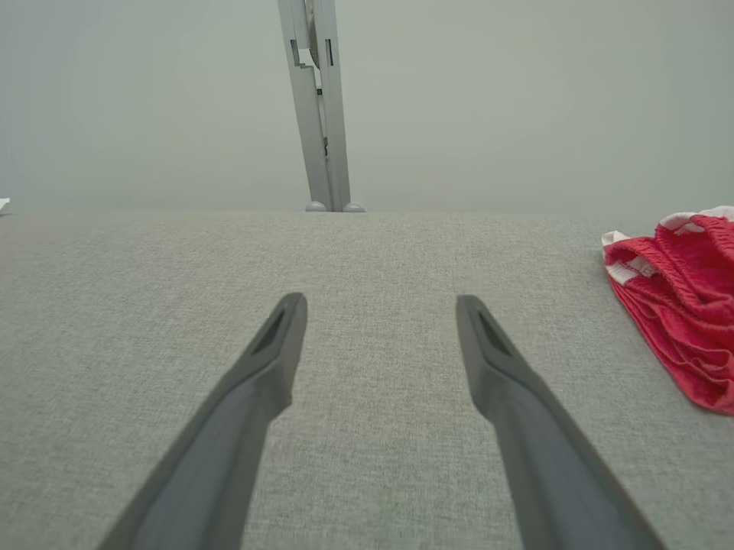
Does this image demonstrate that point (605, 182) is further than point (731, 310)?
Yes

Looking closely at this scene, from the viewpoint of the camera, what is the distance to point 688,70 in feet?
1.694

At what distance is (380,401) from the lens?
0.658 ft

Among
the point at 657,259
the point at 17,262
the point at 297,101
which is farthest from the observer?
the point at 297,101

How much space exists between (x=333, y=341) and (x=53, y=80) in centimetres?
75.6

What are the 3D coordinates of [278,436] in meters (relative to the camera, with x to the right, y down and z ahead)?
(-0.044, 0.081, 0.188)

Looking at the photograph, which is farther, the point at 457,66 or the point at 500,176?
the point at 500,176

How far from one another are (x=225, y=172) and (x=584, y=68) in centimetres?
60.7

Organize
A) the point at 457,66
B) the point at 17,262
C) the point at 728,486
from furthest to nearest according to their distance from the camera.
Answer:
the point at 457,66, the point at 17,262, the point at 728,486

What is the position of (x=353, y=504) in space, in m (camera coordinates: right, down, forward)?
(-0.006, 0.099, 0.162)

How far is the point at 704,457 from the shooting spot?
17.0 cm

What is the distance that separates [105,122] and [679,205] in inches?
39.95

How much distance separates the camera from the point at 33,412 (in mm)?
205

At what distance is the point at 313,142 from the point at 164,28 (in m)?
0.281

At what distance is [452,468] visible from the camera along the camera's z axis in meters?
0.172

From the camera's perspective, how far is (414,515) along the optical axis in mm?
158

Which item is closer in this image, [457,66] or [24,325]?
[24,325]

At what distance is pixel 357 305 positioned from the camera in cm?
26.2

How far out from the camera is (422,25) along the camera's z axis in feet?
1.733

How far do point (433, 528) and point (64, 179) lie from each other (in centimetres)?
91.8

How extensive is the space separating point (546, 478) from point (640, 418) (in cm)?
17.0

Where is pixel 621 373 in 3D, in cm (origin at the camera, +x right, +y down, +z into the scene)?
(14.3, 5.5, 20.9)

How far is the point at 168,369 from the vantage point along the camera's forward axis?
0.225 metres
